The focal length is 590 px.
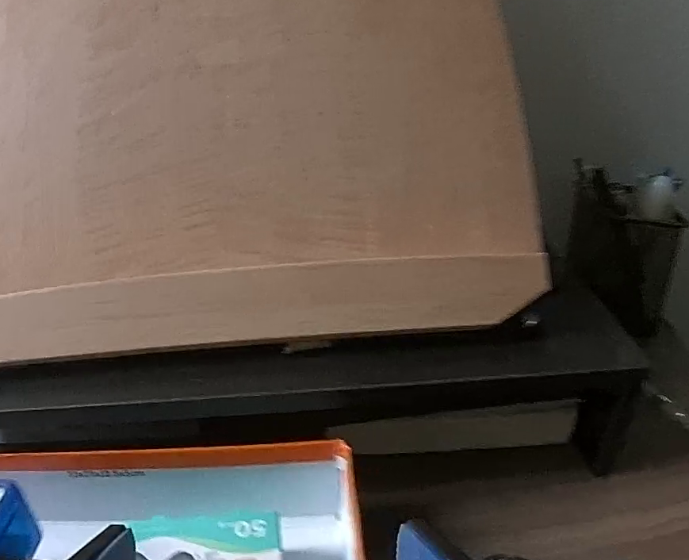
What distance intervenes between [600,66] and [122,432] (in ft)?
1.390

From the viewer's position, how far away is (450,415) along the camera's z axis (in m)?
0.300

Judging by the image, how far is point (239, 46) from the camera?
0.295 m

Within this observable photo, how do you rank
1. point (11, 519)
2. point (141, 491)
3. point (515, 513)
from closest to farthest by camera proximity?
point (11, 519) → point (141, 491) → point (515, 513)

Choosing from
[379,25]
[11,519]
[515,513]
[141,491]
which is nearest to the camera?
[11,519]

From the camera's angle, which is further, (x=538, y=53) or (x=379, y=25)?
(x=538, y=53)

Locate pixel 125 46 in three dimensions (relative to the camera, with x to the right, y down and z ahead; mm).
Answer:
(-112, -132, 290)

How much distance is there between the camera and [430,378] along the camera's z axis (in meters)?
0.259

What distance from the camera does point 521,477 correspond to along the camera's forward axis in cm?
30.1

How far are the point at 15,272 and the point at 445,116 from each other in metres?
0.236

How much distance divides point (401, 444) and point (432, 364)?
0.064 m

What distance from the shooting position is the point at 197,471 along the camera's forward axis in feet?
0.840

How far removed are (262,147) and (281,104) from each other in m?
0.025

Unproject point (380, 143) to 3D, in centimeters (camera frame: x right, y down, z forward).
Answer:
(1.9, -7.0, 29.6)

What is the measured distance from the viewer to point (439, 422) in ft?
0.986

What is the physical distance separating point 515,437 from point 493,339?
69 millimetres

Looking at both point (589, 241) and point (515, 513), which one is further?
point (589, 241)

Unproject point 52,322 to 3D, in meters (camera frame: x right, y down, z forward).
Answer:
(-0.137, 0.017, 0.256)

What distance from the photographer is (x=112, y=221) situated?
0.279m

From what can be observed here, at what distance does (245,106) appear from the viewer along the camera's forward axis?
11.48 inches

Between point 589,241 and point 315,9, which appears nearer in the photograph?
point 315,9

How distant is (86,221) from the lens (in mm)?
278

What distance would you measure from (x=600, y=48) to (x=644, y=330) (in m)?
0.219
